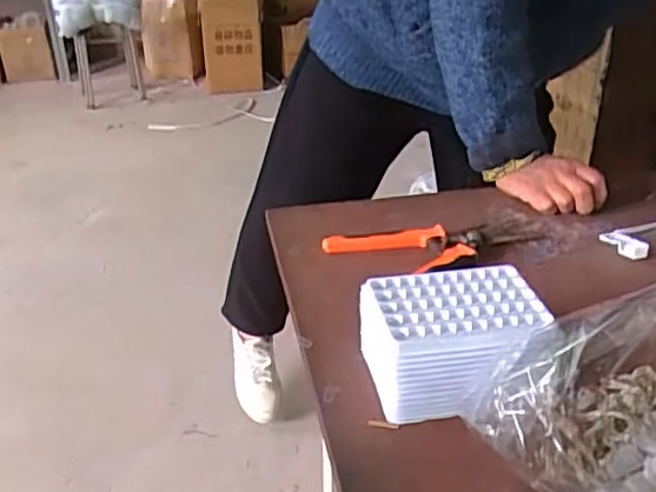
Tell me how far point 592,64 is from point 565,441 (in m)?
1.118

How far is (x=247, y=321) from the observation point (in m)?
1.446

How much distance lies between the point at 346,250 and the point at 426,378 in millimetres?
258

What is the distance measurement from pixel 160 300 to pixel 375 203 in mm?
1214

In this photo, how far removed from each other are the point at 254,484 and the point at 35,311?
87.6 cm

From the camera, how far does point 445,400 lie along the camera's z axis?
0.501 meters

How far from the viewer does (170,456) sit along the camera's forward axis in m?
1.436

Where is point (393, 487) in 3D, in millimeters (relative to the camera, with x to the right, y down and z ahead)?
(43, 157, 447)

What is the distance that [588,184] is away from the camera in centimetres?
79.1

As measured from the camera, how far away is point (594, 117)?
148.7 centimetres

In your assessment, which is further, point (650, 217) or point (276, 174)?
point (276, 174)

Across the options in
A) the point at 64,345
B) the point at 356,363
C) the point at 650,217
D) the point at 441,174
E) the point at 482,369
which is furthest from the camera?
the point at 64,345

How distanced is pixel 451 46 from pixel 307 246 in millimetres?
311

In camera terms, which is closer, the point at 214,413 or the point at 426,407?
the point at 426,407

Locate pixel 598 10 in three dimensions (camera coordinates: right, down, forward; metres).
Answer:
(0.357, -0.311, 0.910)

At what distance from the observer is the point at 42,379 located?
1.647m

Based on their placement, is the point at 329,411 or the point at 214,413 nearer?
the point at 329,411

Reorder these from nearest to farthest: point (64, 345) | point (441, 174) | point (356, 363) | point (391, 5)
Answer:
point (356, 363) → point (391, 5) → point (441, 174) → point (64, 345)

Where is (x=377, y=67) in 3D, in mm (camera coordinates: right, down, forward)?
(74, -266, 1028)

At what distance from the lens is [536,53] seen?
0.990 m

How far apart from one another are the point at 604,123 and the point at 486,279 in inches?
43.03

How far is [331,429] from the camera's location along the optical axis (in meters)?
0.509

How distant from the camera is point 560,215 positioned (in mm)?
791
